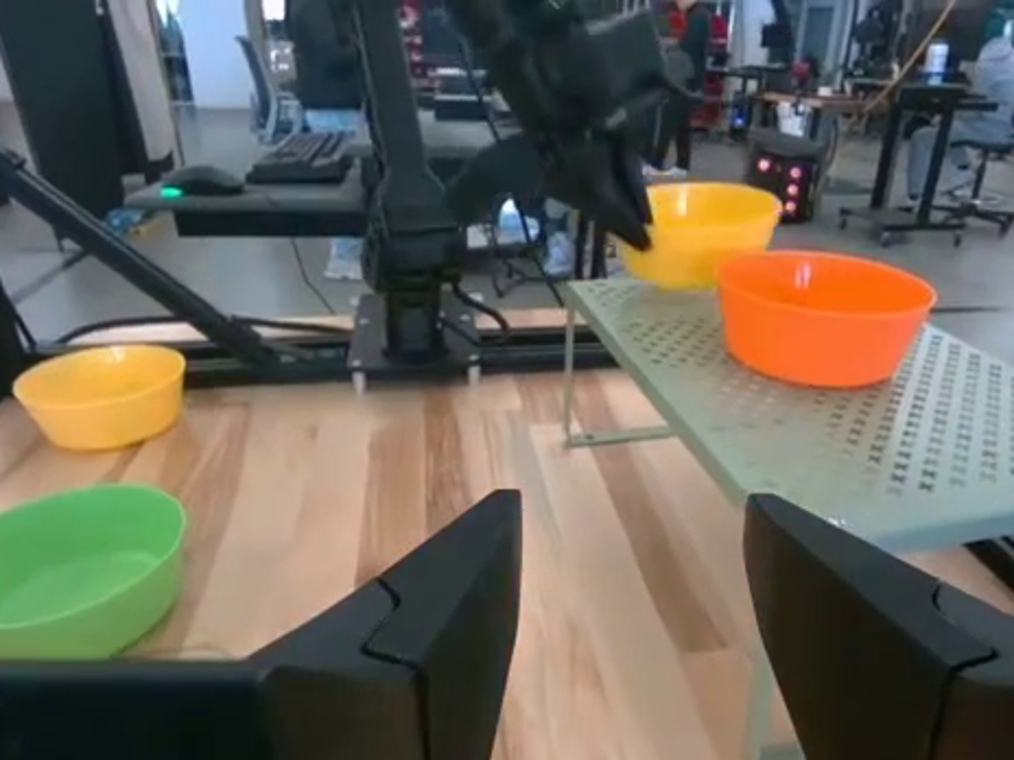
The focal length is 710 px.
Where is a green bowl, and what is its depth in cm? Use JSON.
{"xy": [51, 586], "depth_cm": 41.1}
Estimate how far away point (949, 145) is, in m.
4.295
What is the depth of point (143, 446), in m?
0.559
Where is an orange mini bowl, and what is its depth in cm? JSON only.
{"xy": [842, 350], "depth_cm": 35.3}
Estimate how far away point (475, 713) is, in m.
0.077
